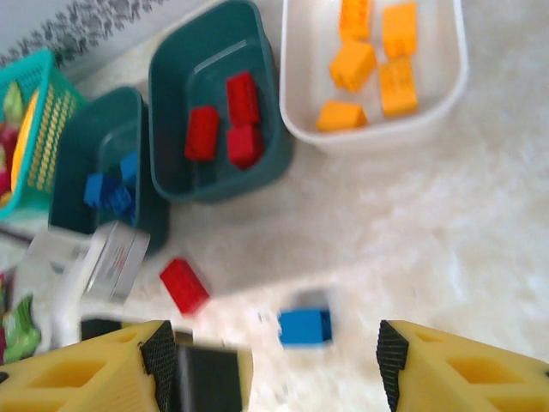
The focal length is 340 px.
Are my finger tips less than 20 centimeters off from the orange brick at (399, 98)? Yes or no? No
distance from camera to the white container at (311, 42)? 40.7 centimeters
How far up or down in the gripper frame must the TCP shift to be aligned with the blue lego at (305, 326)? 15.0 centimeters down
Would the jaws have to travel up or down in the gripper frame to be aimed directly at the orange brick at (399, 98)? Up
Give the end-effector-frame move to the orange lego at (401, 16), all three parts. 12.8 centimeters to the right, 10.1 centimeters up and 31.7 centimeters forward
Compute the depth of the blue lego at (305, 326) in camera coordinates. 29.8 centimeters
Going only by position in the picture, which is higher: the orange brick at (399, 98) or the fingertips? The orange brick at (399, 98)
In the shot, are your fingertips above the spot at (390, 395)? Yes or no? Yes
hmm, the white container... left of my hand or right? Right
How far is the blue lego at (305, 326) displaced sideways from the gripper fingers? 2.8 centimeters to the right
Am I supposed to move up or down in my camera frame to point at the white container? Up
